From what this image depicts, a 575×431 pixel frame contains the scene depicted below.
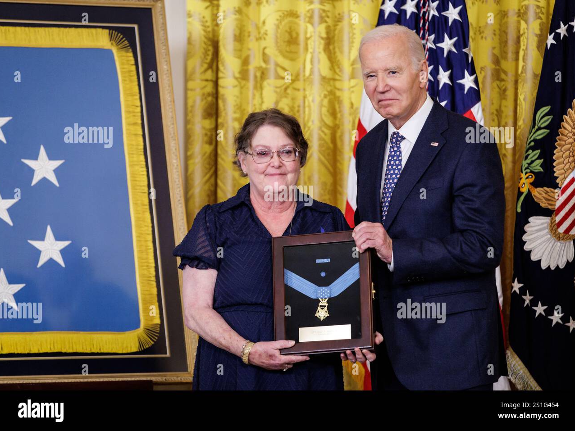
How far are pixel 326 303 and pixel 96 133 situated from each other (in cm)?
175

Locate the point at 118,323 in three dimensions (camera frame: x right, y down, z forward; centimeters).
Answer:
(-85, 54, 330)

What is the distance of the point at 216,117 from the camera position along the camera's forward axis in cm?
389

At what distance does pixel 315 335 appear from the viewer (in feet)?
7.19

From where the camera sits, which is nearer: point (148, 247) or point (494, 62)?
point (148, 247)

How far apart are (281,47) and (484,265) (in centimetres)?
214

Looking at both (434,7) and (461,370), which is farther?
(434,7)

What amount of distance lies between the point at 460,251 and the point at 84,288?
6.39 feet

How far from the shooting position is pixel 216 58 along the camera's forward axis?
3905 millimetres

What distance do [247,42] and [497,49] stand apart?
4.95 ft

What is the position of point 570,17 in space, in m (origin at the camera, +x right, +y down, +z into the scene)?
(1.53, -1.07, 3.53)

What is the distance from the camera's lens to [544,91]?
3545mm

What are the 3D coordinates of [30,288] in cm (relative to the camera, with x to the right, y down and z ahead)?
(-128, 36, 326)

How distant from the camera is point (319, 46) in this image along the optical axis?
3885 millimetres

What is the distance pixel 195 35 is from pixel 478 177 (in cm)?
217

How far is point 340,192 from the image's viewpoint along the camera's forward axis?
12.9ft

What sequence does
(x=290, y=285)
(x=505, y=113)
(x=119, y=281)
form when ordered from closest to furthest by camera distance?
1. (x=290, y=285)
2. (x=119, y=281)
3. (x=505, y=113)

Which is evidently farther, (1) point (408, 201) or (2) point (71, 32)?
(2) point (71, 32)

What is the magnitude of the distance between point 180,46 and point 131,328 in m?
1.74

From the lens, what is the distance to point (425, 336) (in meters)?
2.33

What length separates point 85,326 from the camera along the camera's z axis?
3.28 meters

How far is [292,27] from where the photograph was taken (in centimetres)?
391

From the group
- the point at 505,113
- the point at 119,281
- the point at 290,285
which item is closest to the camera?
the point at 290,285
